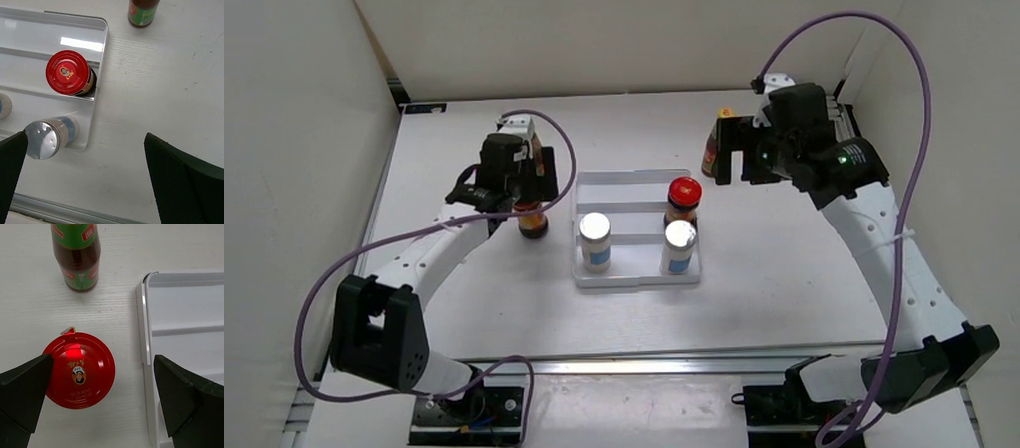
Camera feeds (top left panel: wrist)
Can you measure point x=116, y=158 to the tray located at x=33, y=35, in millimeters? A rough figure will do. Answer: 327
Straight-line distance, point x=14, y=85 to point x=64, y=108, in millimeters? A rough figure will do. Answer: 126
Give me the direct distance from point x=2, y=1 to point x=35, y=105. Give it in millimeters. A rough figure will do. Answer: 252
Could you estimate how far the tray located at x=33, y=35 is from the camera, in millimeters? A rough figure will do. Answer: 420
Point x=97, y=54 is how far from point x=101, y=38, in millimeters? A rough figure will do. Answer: 33
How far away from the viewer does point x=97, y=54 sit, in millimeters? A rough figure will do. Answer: 418
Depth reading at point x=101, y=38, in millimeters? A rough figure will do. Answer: 416
